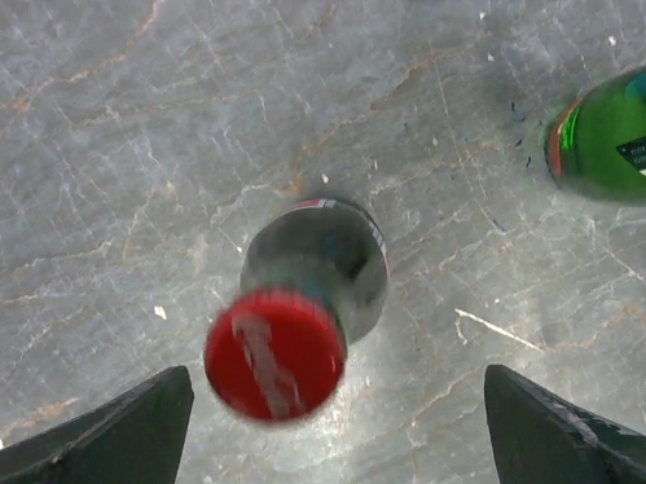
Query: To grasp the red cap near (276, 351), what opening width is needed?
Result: 2.6 centimeters
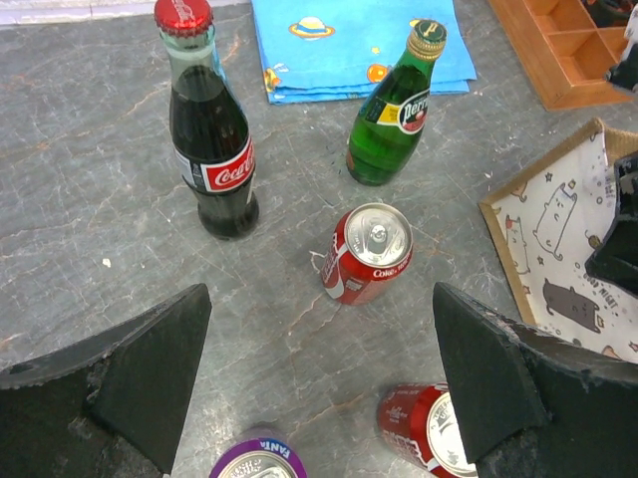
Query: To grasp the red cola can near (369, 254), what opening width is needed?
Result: 6.0 centimeters
